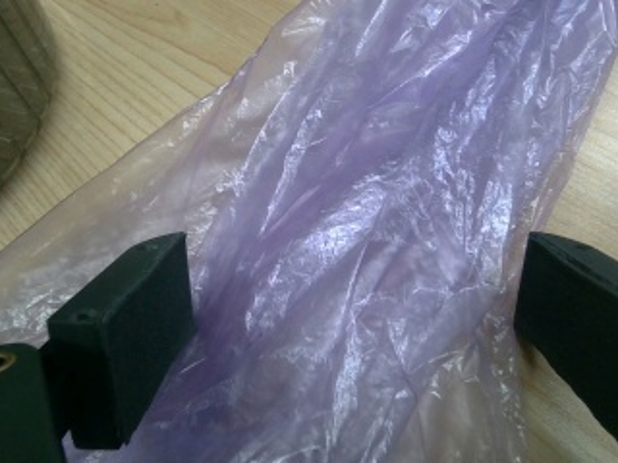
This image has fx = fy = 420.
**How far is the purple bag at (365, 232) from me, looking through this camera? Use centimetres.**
11.1 centimeters.

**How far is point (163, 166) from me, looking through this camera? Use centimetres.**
12.6 centimeters.

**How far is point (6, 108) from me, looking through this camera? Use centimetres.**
11.7 centimeters.

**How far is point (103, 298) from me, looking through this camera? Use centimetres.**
6.4 centimeters.

